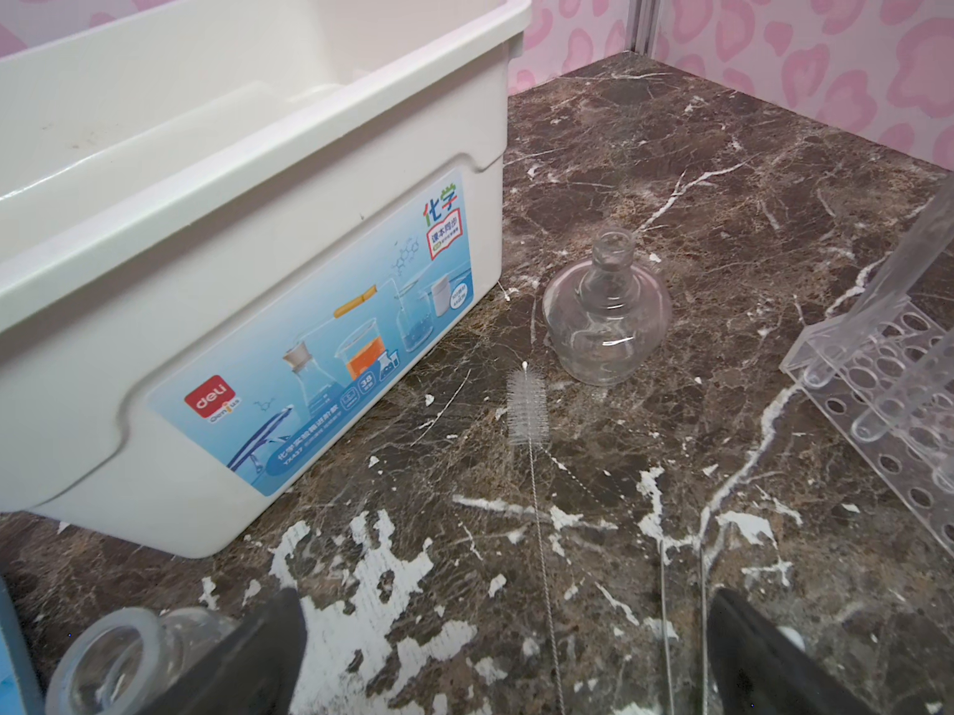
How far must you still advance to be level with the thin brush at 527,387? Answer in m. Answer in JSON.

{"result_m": 0.18}

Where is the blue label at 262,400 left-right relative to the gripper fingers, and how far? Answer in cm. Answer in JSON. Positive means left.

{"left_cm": 11}

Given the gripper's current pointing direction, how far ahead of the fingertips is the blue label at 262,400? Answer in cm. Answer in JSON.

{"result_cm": 11}

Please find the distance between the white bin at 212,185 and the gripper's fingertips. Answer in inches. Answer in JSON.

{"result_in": 6}

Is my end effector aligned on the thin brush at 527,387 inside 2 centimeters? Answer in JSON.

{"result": false}

